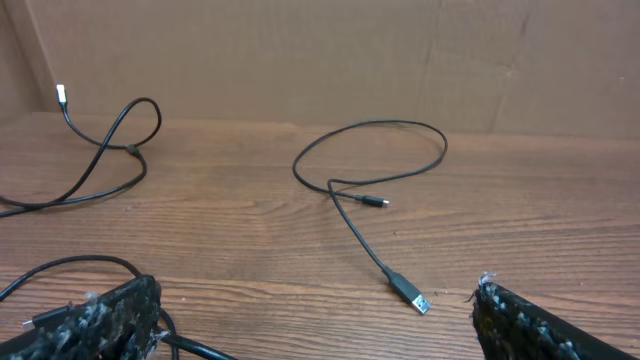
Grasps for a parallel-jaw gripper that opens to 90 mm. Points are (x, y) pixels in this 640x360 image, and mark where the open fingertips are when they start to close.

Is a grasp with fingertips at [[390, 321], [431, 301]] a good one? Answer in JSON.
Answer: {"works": false, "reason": "slips"}

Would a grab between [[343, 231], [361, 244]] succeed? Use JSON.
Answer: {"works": false, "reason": "too_narrow"}

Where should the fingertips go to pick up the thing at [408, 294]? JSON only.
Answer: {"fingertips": [[343, 255], [379, 242]]}

